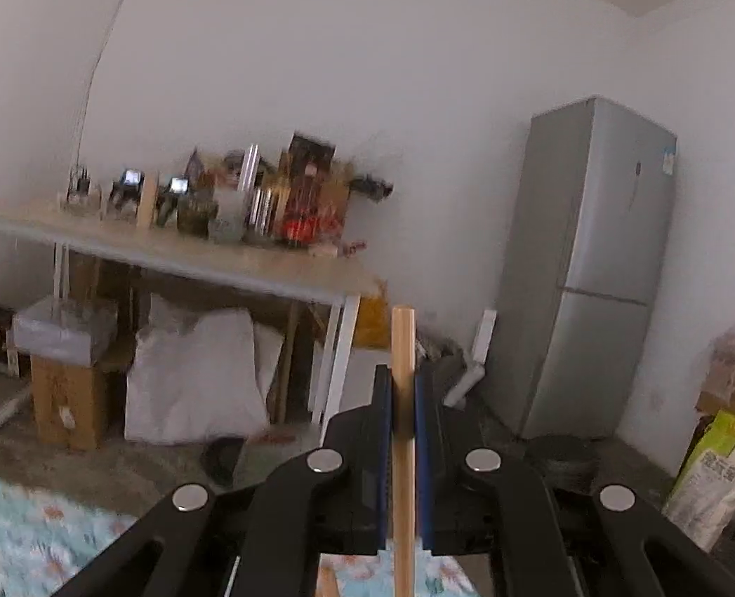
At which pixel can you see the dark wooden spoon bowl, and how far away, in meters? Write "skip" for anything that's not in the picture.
skip
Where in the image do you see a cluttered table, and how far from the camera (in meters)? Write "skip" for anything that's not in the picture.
(163, 255), 0.88 meters
